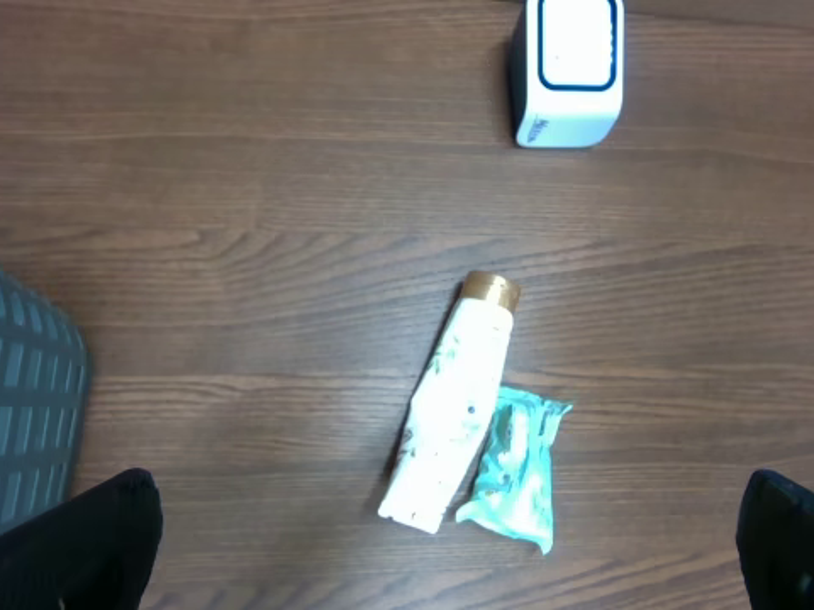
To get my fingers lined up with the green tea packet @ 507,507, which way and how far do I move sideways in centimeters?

Right by 5.2 cm

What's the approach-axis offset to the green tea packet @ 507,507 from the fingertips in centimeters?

About 24.2 cm

